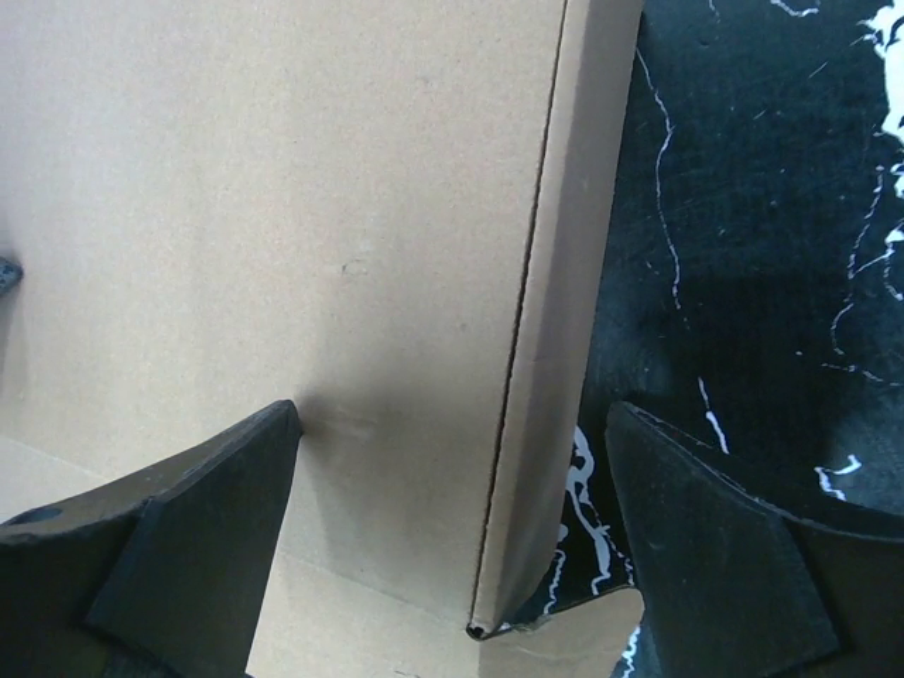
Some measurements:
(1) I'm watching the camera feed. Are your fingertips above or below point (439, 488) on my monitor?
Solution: above
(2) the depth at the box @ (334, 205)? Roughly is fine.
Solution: about 15 cm
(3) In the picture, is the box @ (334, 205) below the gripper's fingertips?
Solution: no
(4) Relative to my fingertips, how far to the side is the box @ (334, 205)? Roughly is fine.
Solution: left by 3 cm
